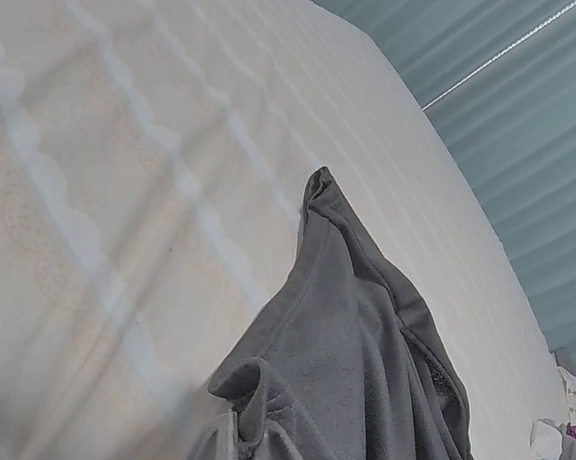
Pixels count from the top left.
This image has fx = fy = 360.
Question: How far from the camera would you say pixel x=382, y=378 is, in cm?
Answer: 21.6cm

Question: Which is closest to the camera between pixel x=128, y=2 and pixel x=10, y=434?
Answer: pixel x=10, y=434

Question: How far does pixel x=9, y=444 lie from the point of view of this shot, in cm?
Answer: 8.1cm

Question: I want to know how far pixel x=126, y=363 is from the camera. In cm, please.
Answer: 12.6cm

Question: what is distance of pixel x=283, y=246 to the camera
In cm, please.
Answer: 23.5cm

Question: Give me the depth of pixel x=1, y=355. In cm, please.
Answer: 9.2cm

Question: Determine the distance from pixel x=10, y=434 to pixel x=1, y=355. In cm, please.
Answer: 2.7cm

